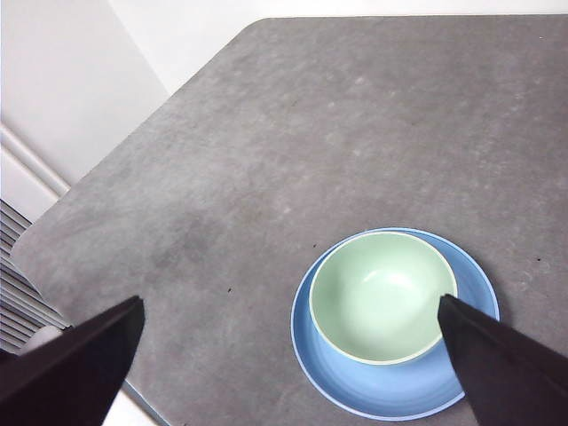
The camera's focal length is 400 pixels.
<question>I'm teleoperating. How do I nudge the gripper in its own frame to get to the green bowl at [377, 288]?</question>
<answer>right by 3.7 inches, then down by 6.4 inches, then forward by 10.7 inches</answer>
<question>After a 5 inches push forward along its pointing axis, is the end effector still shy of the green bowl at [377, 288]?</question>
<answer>yes</answer>
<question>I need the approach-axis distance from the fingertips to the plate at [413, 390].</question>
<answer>about 6.9 inches</answer>
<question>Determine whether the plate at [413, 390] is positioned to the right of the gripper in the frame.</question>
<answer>yes</answer>
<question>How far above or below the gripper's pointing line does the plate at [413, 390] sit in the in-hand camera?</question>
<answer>down by 8.2 inches</answer>
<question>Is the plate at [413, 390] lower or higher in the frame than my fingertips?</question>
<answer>lower</answer>
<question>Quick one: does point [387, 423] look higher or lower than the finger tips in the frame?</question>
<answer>lower</answer>
